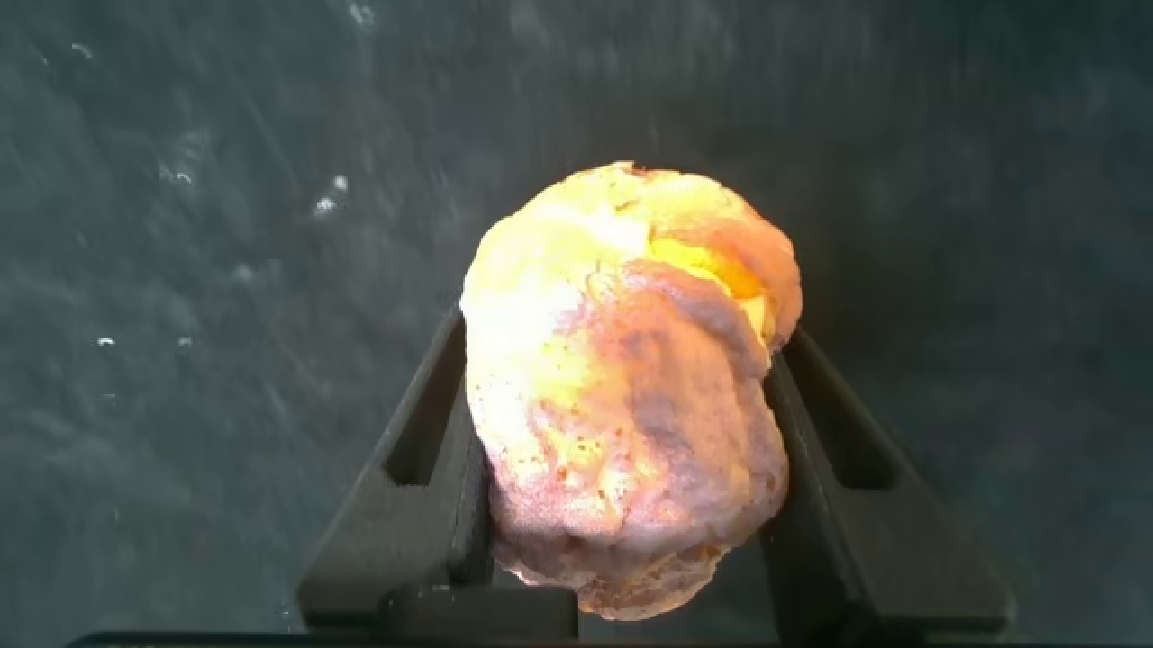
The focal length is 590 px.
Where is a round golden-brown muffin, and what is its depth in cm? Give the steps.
Location: (631, 299)
Edge pixels: (468, 378), (764, 402)
Size in pixels = sqrt((764 - 468)**2 + (402 - 378)**2) = 297 px
Physical size ~ 4.2 cm
Distance = focal length * physical size / size in pixels = 590 * 4.2 / 297 = 8.3 cm
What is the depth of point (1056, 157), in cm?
11.7
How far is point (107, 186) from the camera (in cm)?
11.9
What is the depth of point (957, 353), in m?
0.134
